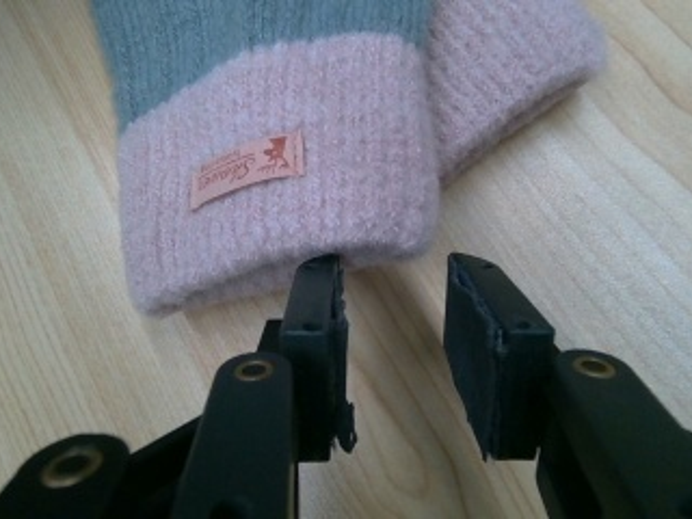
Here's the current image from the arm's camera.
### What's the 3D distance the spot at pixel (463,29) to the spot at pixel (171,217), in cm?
9.2 centimetres

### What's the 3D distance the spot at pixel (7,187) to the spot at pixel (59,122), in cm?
2.6 centimetres

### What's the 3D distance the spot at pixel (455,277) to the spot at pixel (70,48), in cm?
14.9 centimetres

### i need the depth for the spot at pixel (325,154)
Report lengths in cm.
11.1 centimetres

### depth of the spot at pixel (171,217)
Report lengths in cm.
12.1 centimetres

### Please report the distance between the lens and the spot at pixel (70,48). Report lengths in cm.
15.5 centimetres

